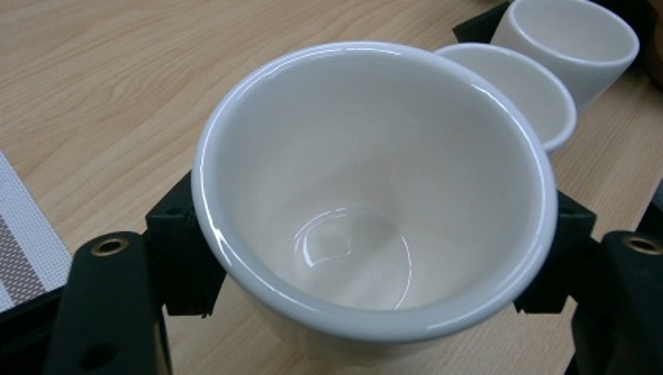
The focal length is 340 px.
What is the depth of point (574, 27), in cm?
18.1
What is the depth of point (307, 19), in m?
0.274
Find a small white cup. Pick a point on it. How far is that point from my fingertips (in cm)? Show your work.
Where the fingertips would meet: pixel (346, 172), depth ≈ 10.8 cm
Small white cup: pixel (518, 75), depth ≈ 14.9 cm
Ahead = object depth - fingertip depth = 14.9 - 10.8 = 4.1 cm
Right of the fingertips ≈ 7.8 cm
Down from the fingertips ≈ -4.5 cm
Distance = √(ahead² + right² + down²) = √(4.1² + 7.8² + (-4.5)²) = 9.9 cm
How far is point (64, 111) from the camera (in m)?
0.204
